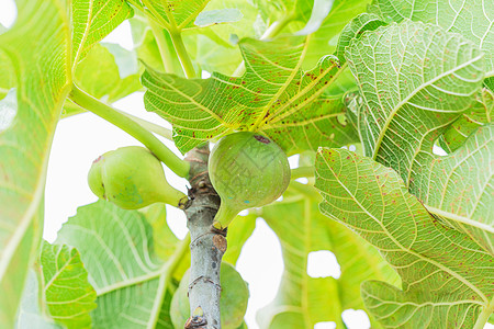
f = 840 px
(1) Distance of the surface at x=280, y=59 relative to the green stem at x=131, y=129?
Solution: About 3.8 inches
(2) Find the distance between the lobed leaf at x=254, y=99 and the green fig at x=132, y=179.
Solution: About 3.1 inches
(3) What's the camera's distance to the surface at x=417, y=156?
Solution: About 16.8 inches
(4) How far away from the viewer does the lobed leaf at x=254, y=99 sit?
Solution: About 16.8 inches
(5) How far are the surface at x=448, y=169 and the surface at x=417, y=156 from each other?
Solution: About 0.9 inches
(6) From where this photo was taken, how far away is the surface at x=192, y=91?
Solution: About 15.9 inches
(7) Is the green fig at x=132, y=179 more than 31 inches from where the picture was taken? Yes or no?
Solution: No
